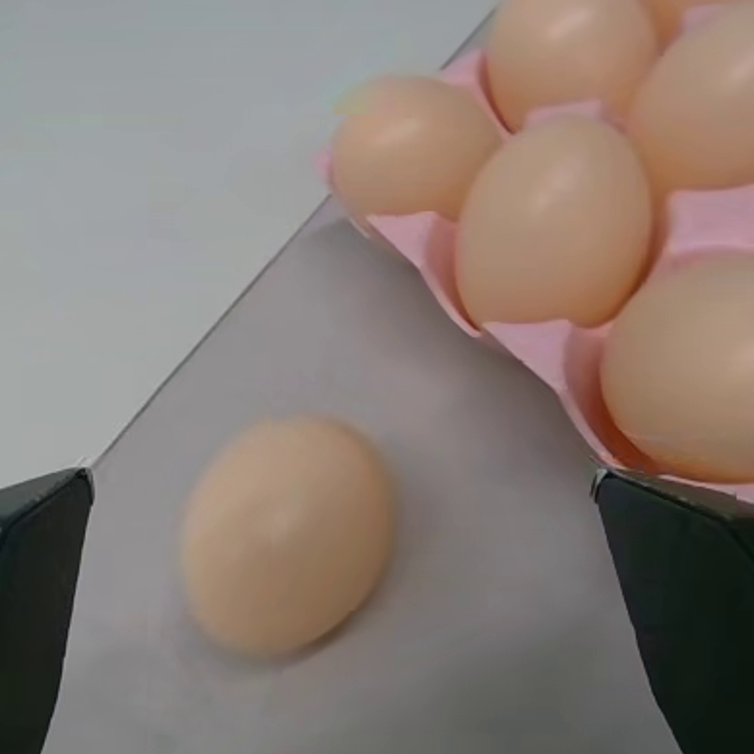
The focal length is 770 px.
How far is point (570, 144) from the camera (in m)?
0.146
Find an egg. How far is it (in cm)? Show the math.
Pixel: (287, 535)
Edge pixels: (288, 417), (288, 656)
Size in pixels = 656 - 417 = 239 px
True size ≈ 4.5 cm
Depth = focal length · true size / size in pixels = 770 · 4.5 / 239 = 14.5 cm
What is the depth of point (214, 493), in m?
0.142
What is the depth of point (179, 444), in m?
0.193
